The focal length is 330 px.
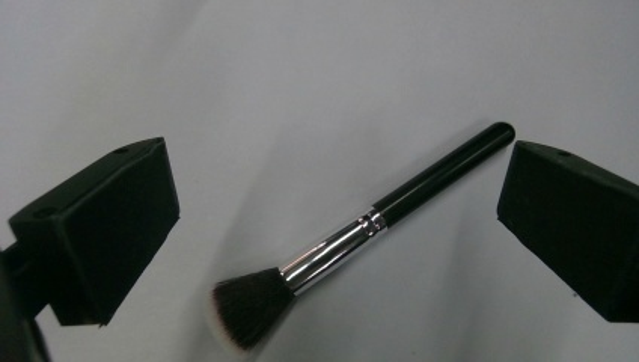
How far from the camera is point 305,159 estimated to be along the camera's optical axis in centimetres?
14.8

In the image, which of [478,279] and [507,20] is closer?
[478,279]

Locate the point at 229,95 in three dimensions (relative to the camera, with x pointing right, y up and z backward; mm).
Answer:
(-42, 40, -151)

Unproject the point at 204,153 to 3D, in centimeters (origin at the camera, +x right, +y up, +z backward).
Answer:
(-5.2, 1.3, -14.6)

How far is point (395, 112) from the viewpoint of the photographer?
154mm

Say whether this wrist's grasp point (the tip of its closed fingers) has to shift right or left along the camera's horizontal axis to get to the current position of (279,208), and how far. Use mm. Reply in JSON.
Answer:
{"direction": "left", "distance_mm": 22}

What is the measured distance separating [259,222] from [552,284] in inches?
5.17

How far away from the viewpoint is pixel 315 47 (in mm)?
157

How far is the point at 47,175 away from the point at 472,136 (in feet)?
0.628

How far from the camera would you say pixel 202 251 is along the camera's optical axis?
0.138 meters

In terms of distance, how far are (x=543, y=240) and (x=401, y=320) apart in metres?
0.076

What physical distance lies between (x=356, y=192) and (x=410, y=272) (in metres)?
0.042

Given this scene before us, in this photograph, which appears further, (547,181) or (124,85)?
(124,85)

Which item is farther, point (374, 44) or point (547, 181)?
point (374, 44)

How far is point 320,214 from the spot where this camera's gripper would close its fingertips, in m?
0.041

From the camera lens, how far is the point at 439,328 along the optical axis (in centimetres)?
13.7

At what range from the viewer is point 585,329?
0.460 feet

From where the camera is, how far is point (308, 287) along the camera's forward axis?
5.19 inches

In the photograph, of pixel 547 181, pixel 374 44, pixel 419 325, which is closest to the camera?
pixel 547 181

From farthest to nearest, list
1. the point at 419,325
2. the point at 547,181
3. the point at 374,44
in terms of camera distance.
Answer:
the point at 374,44, the point at 419,325, the point at 547,181

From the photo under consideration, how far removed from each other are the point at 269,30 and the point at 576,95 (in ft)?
0.507

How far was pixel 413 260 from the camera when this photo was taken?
0.466 feet

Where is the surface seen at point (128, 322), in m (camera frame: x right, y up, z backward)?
(-0.078, -0.057, -0.132)

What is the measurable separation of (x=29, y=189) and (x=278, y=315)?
4.72 inches

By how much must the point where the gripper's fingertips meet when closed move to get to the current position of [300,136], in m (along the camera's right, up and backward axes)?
(-0.013, 0.016, -0.042)

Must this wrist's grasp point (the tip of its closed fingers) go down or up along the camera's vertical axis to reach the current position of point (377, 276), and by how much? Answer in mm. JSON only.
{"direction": "down", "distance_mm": 45}

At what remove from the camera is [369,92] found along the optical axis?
0.507ft
